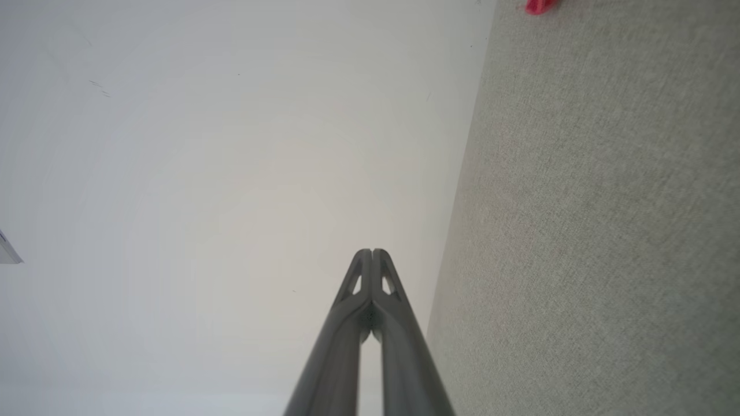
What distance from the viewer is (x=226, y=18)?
43.6cm

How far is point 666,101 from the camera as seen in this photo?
11.3cm

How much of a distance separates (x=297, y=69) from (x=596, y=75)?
1.469 feet

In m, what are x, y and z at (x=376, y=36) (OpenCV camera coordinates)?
(0.014, -0.291, 0.479)

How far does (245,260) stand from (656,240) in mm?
657

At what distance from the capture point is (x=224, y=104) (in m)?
0.49

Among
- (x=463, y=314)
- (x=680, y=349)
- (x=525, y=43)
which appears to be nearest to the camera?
(x=680, y=349)

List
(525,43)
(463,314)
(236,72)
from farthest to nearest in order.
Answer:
(236,72) → (463,314) → (525,43)

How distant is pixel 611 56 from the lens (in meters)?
0.14

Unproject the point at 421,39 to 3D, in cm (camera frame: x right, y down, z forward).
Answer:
(9.2, -29.0, 48.7)

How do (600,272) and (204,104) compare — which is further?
(204,104)

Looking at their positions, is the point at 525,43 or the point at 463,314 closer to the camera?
the point at 525,43

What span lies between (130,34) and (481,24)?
571 millimetres

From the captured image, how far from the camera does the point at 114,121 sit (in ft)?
1.58

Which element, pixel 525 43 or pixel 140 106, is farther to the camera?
pixel 140 106

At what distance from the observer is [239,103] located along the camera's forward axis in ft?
1.63

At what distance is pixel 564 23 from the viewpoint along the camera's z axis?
174 mm

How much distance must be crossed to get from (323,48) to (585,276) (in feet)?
1.58

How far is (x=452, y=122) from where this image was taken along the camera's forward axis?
547 millimetres

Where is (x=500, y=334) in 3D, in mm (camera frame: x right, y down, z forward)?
(116, 111, 248)

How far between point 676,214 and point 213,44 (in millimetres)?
567

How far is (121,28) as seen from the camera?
42.1 centimetres

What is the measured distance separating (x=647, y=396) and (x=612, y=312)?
0.04 m
